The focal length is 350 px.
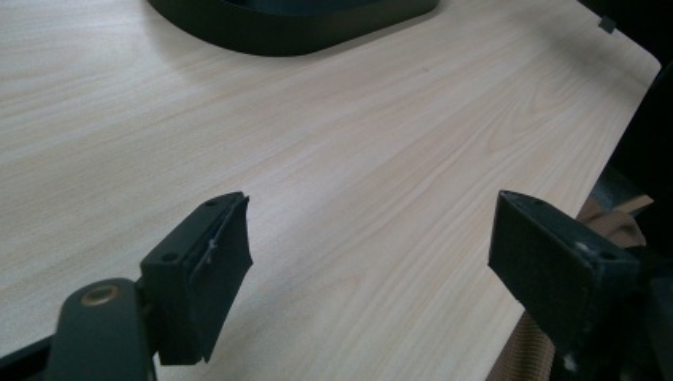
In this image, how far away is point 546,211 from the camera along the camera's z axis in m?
0.085

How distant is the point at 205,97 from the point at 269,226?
0.274ft

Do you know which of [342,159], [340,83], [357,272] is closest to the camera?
[357,272]

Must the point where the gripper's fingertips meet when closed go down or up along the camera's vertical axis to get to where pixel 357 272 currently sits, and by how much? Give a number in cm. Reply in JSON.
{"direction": "down", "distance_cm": 3.1}

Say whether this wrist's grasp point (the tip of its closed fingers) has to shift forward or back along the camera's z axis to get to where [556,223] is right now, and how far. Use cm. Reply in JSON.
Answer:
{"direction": "back", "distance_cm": 3.4}

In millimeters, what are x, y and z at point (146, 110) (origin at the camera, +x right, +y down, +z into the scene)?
(-96, -41, 172)

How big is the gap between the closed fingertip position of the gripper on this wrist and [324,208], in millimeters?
63

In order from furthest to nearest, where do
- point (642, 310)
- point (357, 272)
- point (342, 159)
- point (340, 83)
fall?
point (340, 83)
point (342, 159)
point (357, 272)
point (642, 310)

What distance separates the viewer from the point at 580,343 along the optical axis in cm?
6.9

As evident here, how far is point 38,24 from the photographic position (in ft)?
0.585

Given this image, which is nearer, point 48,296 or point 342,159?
point 48,296

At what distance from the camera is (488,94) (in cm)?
27.9

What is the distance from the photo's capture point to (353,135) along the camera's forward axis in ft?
0.681

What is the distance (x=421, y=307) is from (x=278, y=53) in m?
0.173

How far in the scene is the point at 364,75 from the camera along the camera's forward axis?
24.1cm

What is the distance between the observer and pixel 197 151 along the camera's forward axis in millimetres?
169

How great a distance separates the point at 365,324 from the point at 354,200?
0.062 m

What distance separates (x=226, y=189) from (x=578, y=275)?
0.140 metres

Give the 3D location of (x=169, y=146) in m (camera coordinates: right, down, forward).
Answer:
(-0.081, -0.021, 0.166)

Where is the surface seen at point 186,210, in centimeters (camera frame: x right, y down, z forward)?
(-6.6, 0.9, 15.2)

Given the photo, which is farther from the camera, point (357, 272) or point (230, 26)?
point (230, 26)

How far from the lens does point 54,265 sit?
126 millimetres

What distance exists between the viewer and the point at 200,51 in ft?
0.670

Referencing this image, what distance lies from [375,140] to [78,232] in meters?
0.154

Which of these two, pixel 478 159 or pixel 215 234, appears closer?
pixel 215 234

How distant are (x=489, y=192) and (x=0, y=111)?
255mm

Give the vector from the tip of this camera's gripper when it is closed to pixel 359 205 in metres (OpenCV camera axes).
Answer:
(0.002, 0.000, 0.069)
